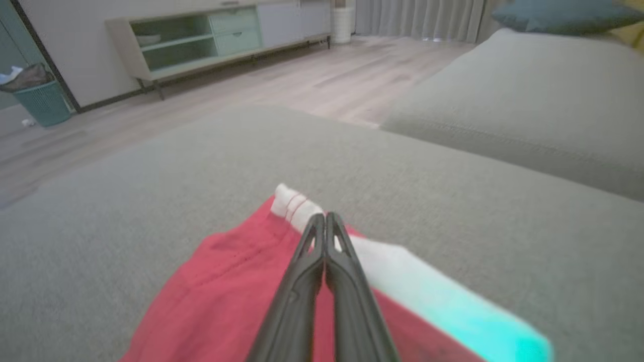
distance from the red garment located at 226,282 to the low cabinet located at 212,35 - 2244 millimeters.
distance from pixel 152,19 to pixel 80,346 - 2084 millimeters.
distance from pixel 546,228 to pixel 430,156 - 128 millimeters.
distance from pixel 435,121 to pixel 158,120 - 1566 millimeters.
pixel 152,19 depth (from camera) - 1522 millimeters.
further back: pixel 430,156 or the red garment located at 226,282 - Pixel 430,156.
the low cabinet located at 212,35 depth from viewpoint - 1799 millimeters.
